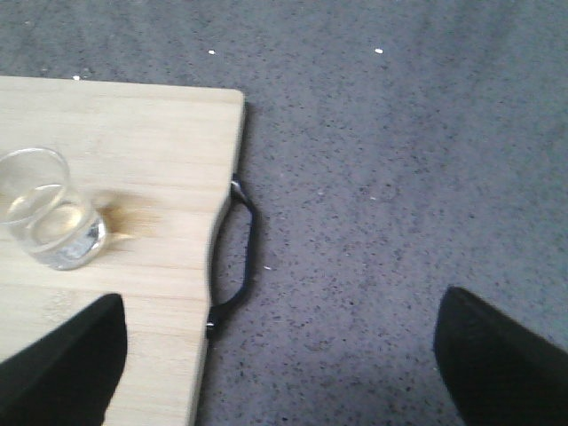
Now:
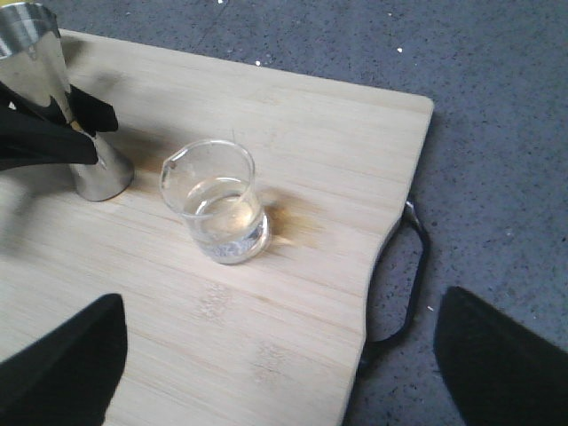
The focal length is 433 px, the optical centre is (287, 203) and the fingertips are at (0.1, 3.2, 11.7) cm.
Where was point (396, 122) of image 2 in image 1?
[213, 115]
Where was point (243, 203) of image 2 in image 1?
[71, 208]
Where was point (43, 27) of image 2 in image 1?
out of view
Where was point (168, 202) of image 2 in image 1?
out of view
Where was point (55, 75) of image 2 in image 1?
out of view
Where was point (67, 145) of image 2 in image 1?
out of view
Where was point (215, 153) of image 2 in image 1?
[26, 163]
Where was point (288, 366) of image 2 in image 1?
[141, 346]
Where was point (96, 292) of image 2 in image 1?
out of view
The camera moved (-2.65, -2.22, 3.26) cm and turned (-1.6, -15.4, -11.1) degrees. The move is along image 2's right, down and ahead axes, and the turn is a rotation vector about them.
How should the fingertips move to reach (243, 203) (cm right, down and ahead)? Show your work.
In image 1: (71, 208)
Lens distortion: small
With the camera's turn undone = (71, 208) rotated by (1.6, 15.4, 11.1) degrees = (205, 169)
Parallax in x = 205 − 243 = -38 px
Pixels from centre = 205 − 287 = -82 px
Depth = (focal length × move right − pixels from centre × move ahead) / parallax = (433 × (-2.65) − (-82) × 3.26) / (-38) = (-1147.45 − (-267.32)) / (-38) = -880.13 / (-38) = 23.2 cm
Right of the camera = (x − centre x) × depth / focal length = (243 − 287) × 23.2 / 433 = -2.4 cm
Down from the camera = (y − centre y) × depth / focal length = (203 − 203) × 23.2 / 433 = 0.0 cm
Offset = (right, down, depth) − fingertips = (-2.4, 0.0, 23.2) − (0.1, 3.2, 11.7) = (-2.5, -3.2, 11.5) cm
Would the fingertips close on that exact spot? no
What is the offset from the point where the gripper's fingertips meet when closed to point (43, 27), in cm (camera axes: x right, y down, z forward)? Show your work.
In image 1: out of view, so can't triangulate
Depth ≈ 22.2 cm
Right of the camera ≈ -12.3 cm
Down from the camera ≈ -8.9 cm
Offset = (right, down, depth) − fingertips = (-12.3, -8.9, 22.2) − (0.1, 3.2, 11.7) = (-12.4, -12.1, 10.5) cm
Would the fingertips close on that exact spot? no
